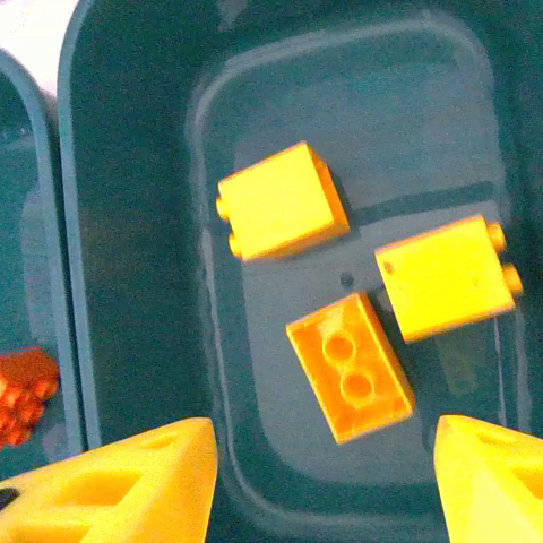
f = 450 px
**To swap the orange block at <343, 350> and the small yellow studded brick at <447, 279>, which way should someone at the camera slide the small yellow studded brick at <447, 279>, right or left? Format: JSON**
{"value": "left"}

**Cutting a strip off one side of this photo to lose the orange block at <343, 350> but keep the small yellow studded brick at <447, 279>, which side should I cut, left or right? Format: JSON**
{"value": "left"}

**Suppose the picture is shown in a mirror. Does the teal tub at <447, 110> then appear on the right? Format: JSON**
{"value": "no"}

